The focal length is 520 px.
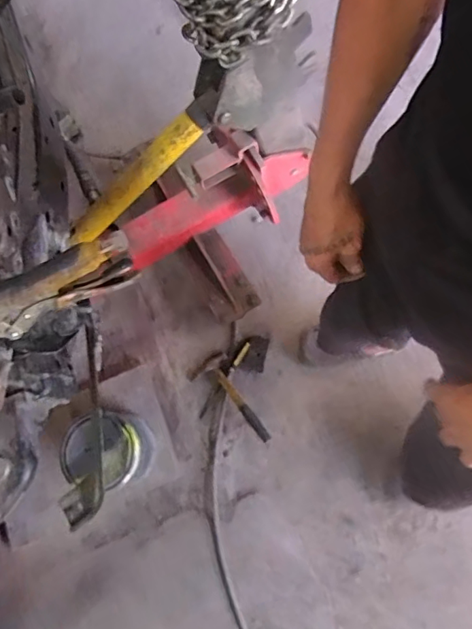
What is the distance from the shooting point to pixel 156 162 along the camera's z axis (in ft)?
3.195

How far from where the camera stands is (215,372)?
4.352 feet

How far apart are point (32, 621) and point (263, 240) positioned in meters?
1.024

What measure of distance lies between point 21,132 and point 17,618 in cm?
107.1

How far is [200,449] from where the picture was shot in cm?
129.5

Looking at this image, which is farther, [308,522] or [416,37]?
[308,522]

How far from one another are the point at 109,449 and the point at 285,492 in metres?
0.429

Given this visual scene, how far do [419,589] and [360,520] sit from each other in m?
0.165

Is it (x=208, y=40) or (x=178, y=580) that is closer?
(x=208, y=40)

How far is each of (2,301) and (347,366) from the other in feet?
3.184

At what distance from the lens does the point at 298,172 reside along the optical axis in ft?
4.171

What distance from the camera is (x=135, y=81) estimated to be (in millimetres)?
1487

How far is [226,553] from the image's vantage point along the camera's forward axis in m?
1.245

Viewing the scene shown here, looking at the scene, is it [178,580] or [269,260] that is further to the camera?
[269,260]

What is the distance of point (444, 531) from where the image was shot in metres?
1.224

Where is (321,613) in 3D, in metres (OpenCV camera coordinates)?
(0.176, 0.617, 1.218)

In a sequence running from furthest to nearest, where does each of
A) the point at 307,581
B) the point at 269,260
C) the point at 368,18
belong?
the point at 269,260 > the point at 307,581 > the point at 368,18

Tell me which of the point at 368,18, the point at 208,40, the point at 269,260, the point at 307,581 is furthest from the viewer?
the point at 269,260

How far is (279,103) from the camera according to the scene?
100.3 cm

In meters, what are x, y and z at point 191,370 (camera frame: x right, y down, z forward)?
(-0.117, 0.122, 1.335)

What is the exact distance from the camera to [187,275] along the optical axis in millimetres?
1403

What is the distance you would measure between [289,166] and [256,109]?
0.928 ft

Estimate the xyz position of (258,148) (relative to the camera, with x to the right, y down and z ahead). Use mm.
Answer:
(45, -372, 1097)
